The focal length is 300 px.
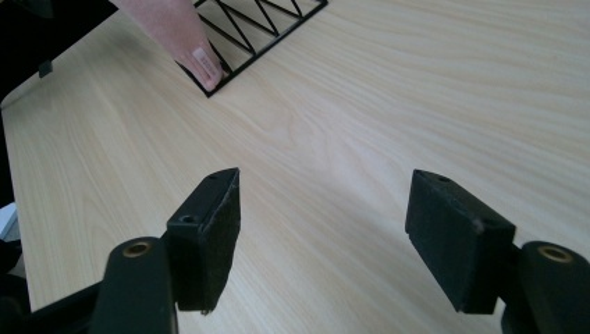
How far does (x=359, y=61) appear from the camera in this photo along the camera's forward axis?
256 millimetres

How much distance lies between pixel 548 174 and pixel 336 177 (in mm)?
119

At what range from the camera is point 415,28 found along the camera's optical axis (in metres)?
0.254

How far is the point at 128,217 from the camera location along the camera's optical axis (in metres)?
0.253

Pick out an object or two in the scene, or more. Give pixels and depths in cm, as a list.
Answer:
- rack (263,24): 33.6 cm

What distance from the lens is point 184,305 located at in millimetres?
71

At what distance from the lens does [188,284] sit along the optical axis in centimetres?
6.9

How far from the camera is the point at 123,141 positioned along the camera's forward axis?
31.2cm

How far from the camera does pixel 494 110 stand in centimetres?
19.3

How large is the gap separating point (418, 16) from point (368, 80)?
0.079 metres

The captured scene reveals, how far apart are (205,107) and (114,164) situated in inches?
4.17

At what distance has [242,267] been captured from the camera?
19.6 centimetres

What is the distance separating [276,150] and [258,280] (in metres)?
0.096

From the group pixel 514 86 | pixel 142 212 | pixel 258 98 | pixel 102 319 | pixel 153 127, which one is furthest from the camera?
pixel 153 127

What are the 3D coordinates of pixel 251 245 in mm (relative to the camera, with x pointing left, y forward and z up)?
(29, 202, -53)

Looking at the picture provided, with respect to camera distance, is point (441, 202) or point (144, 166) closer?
point (441, 202)

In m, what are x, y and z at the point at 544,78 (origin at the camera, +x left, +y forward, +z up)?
(-0.160, 0.192, 0.057)

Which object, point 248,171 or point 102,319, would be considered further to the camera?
point 248,171
